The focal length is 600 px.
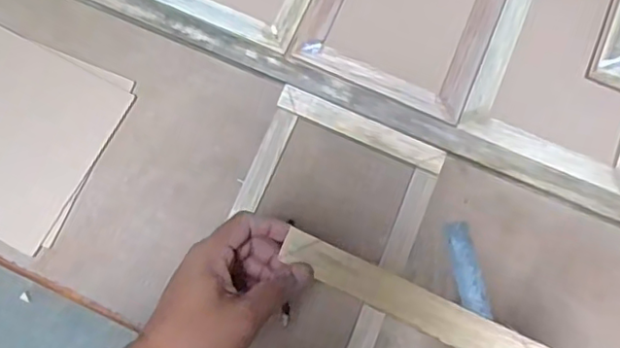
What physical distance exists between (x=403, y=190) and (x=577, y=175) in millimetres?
193

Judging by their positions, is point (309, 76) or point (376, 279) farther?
point (309, 76)

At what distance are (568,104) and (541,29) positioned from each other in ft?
0.344

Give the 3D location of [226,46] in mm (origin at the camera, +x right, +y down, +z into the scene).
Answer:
(-97, -148, 690)

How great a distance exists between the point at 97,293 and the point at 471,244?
0.409m

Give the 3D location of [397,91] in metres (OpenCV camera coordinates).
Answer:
(0.100, -0.094, 0.691)

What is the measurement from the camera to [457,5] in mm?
740

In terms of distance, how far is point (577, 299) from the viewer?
0.663 m

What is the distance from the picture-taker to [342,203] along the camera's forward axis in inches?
26.30

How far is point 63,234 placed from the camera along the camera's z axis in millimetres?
639

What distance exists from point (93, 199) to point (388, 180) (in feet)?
1.078

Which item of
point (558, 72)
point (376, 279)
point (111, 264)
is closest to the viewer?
point (376, 279)

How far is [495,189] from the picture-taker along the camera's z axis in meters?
0.686

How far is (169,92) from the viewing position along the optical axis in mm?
686

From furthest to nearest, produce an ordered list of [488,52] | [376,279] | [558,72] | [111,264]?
[558,72], [488,52], [111,264], [376,279]

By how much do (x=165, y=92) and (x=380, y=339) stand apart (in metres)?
0.364

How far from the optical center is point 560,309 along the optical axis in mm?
657

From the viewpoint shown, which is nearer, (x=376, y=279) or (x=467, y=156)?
(x=376, y=279)

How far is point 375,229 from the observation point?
26.04 inches

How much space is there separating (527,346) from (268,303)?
0.179m

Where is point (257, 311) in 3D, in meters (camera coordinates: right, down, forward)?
(-0.038, 0.097, 0.421)

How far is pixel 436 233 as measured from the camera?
672 millimetres

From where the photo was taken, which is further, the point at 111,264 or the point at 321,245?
the point at 111,264
